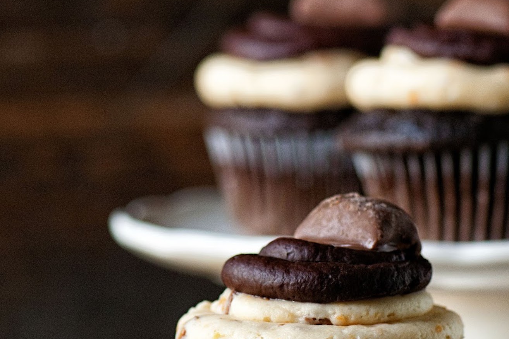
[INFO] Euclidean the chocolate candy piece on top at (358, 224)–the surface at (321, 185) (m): 0.21
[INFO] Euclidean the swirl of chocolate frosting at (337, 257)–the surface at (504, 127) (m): 0.14
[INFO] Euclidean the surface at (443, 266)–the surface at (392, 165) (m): 0.06
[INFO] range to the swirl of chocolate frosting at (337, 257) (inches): 21
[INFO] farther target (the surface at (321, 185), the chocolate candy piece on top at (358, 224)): surface at (321, 185)
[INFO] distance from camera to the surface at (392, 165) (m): 0.68
